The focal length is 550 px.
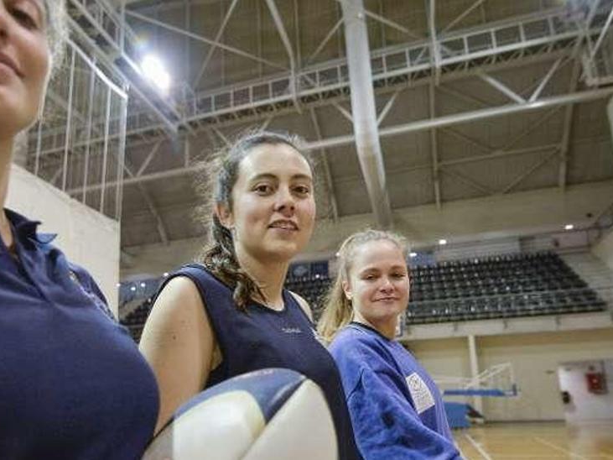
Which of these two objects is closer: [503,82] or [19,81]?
[19,81]

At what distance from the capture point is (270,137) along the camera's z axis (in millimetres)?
1508

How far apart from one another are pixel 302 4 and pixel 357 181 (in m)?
5.43

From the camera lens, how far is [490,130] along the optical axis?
584 inches

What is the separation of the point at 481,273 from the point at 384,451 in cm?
1487

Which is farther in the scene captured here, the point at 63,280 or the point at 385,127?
the point at 385,127

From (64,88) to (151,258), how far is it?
858 cm

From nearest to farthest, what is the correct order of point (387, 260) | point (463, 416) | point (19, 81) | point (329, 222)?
point (19, 81), point (387, 260), point (463, 416), point (329, 222)

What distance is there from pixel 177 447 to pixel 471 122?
1503 centimetres

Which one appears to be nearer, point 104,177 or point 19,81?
point 19,81

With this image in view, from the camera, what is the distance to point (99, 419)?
1.89ft

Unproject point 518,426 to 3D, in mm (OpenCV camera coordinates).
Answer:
(4564, 4250, 12370)

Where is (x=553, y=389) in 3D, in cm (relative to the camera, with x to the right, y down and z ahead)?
(561, 366, 1313)

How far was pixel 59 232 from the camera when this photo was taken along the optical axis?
558cm

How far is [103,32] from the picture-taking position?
8.02 metres

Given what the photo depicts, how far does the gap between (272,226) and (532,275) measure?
48.7 ft

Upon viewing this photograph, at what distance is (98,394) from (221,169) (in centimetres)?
103

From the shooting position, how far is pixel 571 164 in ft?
51.4

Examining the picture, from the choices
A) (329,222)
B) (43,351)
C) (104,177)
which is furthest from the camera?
(329,222)

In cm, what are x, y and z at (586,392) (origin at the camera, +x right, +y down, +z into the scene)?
(704, 411, 1458)

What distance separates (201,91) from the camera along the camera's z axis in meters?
13.6

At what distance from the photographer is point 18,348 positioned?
0.54m

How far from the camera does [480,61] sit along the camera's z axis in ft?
40.4
